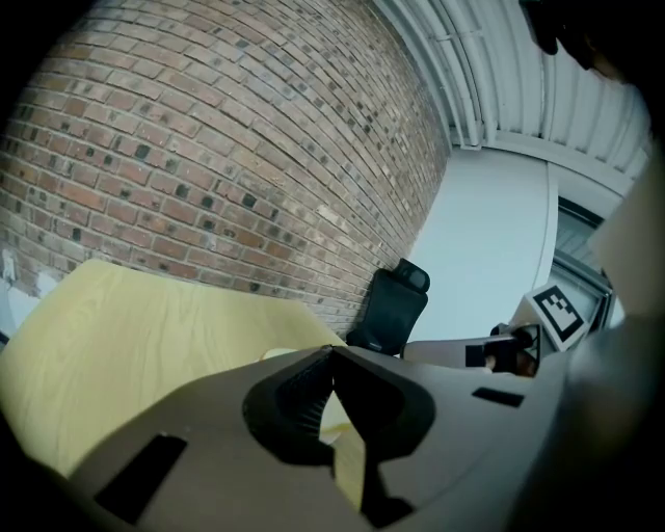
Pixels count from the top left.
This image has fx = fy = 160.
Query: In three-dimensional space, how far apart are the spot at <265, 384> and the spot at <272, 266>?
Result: approx. 627 mm
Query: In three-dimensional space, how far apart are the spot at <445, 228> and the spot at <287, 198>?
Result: approx. 1425 mm
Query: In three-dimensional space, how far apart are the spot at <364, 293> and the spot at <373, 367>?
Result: approx. 1134 mm
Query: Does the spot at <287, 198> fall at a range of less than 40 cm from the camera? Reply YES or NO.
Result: NO
